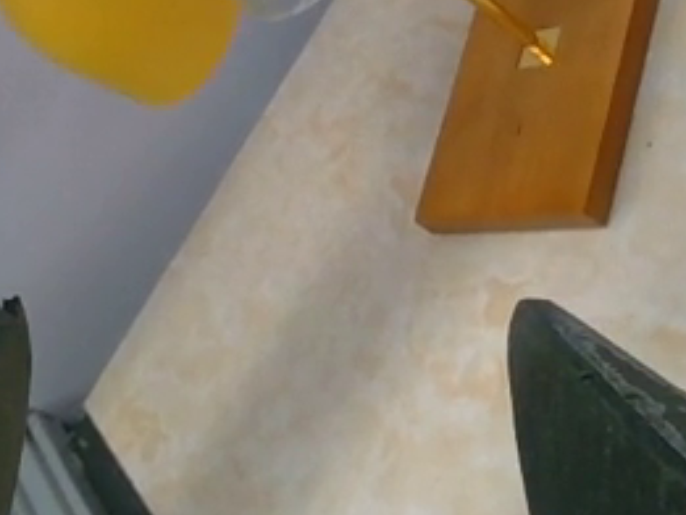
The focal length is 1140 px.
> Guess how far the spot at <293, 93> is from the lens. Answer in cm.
84.6 centimetres.
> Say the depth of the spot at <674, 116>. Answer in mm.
576 millimetres.
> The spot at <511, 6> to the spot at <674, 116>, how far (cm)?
14.0 centimetres.
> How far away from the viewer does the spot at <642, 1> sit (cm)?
60.5 centimetres.
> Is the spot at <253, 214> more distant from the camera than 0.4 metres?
Yes.
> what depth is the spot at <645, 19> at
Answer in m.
0.606 metres.
